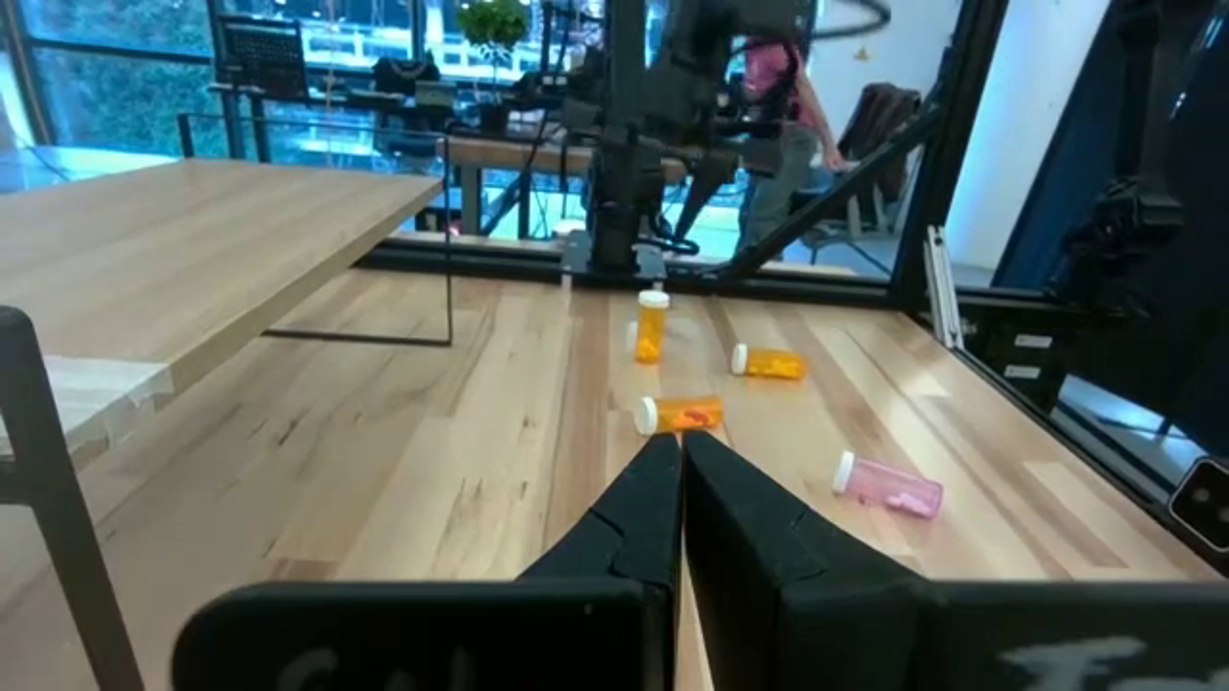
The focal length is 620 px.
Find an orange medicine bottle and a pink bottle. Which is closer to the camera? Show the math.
Orange medicine bottle: pixel (655, 300), depth ~ 57.2 cm
Pink bottle: pixel (868, 480), depth ~ 40.3 cm
Comparison: 40.3 < 57.2
Closer to the camera: pink bottle
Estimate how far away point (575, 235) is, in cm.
82.3
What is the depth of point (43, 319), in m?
0.221
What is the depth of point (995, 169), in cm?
334.4
